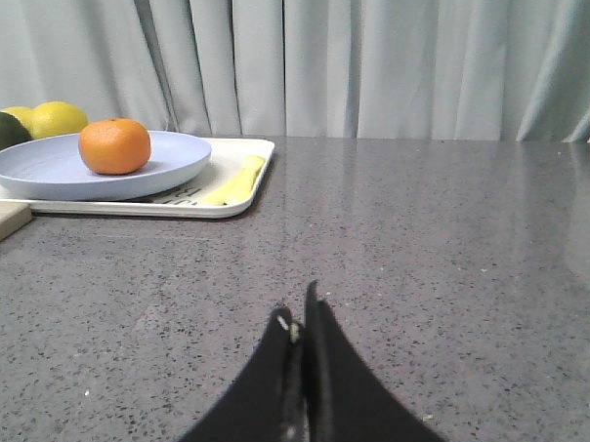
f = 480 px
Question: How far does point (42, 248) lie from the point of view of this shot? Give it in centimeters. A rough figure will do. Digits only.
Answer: 39

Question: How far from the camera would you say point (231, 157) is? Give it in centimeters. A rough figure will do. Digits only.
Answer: 63

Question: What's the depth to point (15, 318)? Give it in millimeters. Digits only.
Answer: 297

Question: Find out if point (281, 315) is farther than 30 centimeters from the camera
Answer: Nope

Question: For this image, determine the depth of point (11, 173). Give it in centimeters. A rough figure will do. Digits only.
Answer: 50

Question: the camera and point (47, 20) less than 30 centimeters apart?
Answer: Nope

